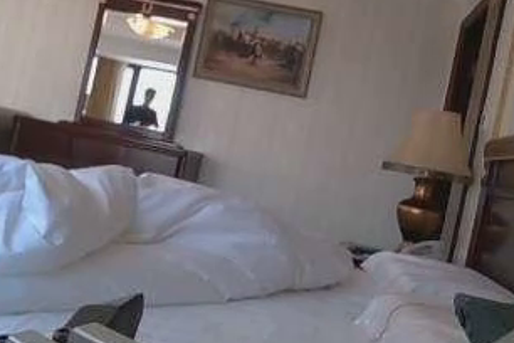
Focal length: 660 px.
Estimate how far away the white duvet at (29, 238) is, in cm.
114.6
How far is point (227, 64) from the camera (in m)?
4.53
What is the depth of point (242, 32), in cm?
452.1
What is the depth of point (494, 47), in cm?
326.4
